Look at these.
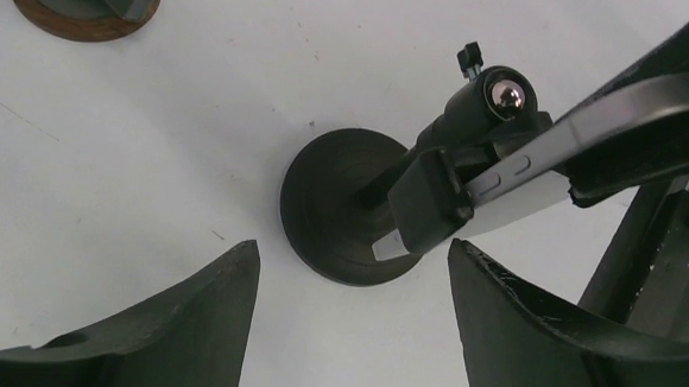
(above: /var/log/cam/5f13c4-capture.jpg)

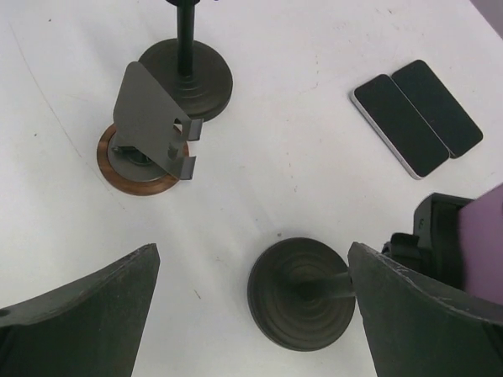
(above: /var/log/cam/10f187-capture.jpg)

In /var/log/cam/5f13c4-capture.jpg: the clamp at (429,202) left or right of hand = right
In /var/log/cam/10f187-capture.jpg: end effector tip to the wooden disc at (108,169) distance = 244 millimetres
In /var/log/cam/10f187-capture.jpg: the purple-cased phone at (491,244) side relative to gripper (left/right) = right
